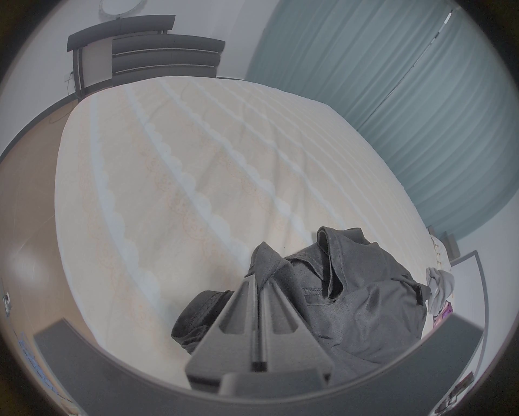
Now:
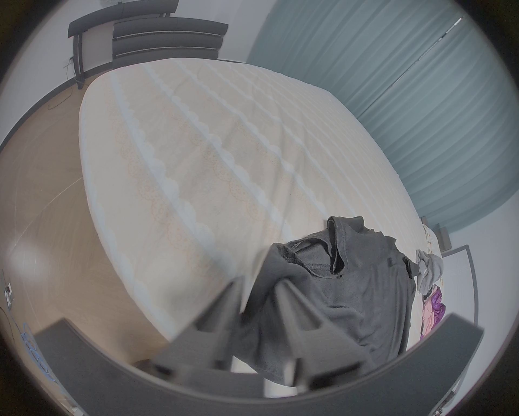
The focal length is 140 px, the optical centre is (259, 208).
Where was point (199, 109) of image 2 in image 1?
[175, 138]
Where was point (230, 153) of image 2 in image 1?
[205, 198]
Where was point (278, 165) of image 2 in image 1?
[269, 207]
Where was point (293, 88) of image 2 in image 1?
[291, 104]
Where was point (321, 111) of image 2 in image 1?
[321, 127]
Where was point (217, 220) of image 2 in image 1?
[185, 296]
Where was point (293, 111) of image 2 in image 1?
[291, 130]
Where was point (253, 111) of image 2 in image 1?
[242, 135]
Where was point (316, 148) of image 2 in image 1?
[318, 175]
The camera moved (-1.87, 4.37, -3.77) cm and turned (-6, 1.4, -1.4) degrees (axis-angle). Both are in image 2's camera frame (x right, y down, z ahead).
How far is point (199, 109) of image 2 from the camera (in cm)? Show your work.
Same point in image 1: (175, 138)
Lens distortion: too large to triangulate
Estimated depth: about 17.7 cm
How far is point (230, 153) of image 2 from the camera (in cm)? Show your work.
Same point in image 1: (205, 198)
Lens distortion: small
With the camera's turn undone = (205, 198) rotated by (6, -1.4, 1.4) degrees = (201, 182)
Shift in x = 201 - 230 = -29 px
Pixels from centre = 201 - 259 = -58 px
Depth = (focal length * move right - pixels from centre * move ahead) / shift = (140 * (-1.87) - (-58) * (-3.77)) / (-29) = (-261.8 - 218.66) / (-29) = -480.46 / (-29) = 16.6 cm
